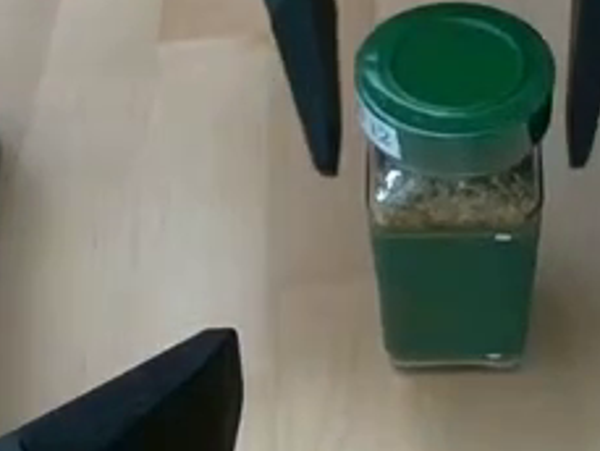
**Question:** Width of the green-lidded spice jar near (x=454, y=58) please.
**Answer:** 1.6 inches

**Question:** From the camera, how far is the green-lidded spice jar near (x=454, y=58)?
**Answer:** 7.4 inches

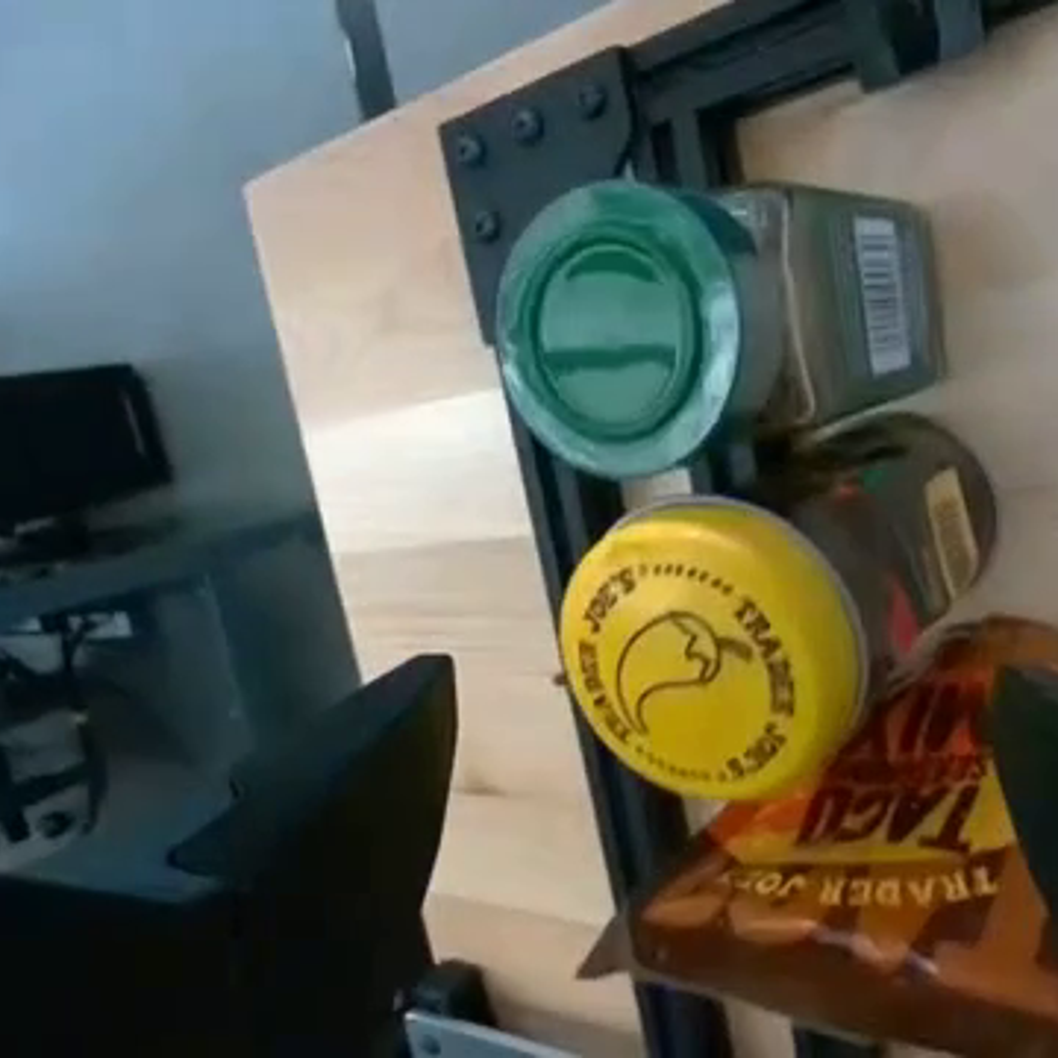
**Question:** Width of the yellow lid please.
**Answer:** 1.9 inches

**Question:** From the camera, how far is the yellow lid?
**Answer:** 5.6 inches

